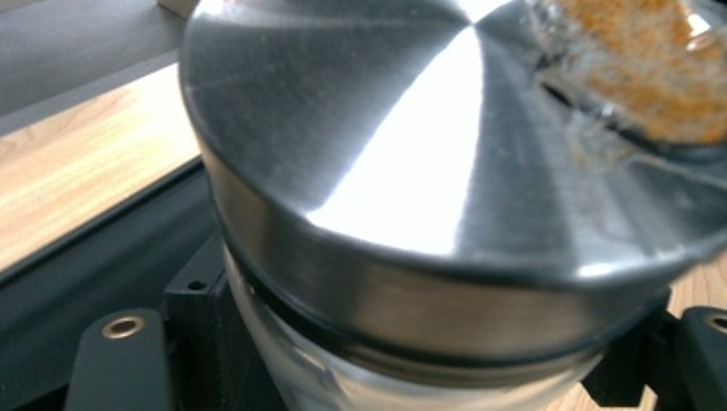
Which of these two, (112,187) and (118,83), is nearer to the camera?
(112,187)

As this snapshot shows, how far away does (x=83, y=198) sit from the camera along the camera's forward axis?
1.037 feet

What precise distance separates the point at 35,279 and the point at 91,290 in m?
0.041

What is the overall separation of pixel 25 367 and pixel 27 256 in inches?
3.30

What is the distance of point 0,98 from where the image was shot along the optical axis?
142.2 cm

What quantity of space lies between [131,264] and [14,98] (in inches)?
63.69

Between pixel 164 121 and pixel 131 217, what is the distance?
0.385ft

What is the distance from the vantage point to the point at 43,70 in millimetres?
1553

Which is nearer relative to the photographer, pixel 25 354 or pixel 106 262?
pixel 25 354

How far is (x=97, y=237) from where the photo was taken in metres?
0.294

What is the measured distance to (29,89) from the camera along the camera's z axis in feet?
4.821

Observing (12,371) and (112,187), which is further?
(112,187)

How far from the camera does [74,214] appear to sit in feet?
1.001

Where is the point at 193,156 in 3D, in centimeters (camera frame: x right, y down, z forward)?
(-14.6, -4.2, 35.5)

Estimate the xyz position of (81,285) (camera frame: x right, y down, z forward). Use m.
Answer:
(-0.185, 0.052, 0.266)

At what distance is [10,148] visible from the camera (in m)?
0.349

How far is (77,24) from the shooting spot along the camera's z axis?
1.807m

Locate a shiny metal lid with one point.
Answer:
(397, 129)

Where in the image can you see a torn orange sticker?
[647, 66]
